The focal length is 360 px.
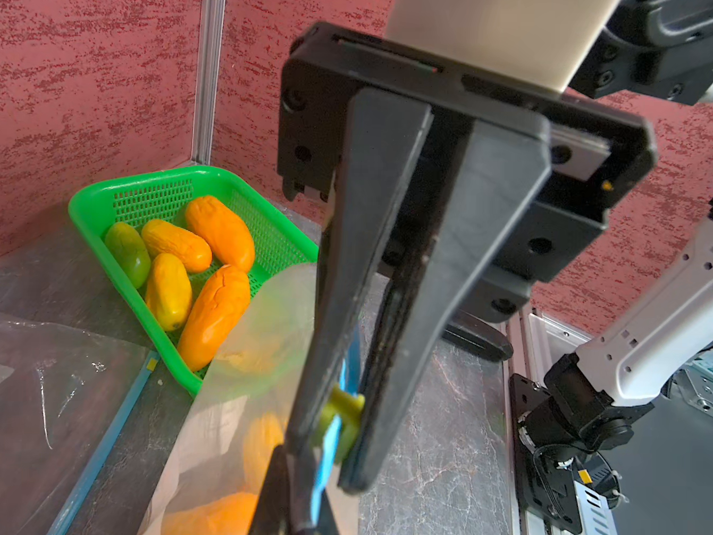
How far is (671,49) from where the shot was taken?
0.555 ft

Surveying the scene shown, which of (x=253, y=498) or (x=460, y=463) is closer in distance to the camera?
(x=253, y=498)

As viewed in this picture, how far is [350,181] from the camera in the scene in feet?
0.287

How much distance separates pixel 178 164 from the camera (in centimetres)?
76.1

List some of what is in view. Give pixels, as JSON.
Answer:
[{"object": "yellow slider", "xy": [345, 410]}]

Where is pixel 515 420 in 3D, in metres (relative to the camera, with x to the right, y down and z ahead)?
(0.217, 0.203, 0.563)

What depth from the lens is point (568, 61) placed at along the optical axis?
10.3 centimetres

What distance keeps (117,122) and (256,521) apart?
665 mm

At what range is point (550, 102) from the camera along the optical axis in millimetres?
106

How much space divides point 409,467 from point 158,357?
328mm

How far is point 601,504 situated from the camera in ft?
1.719

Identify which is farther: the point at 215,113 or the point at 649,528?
the point at 215,113

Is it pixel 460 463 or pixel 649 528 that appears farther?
pixel 649 528

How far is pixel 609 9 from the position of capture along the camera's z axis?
0.300 ft

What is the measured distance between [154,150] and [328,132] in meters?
0.701

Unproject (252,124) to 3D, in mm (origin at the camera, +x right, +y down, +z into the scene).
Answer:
(-234, -297, 760)

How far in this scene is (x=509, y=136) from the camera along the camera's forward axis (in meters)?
0.095

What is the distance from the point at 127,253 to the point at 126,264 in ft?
0.045
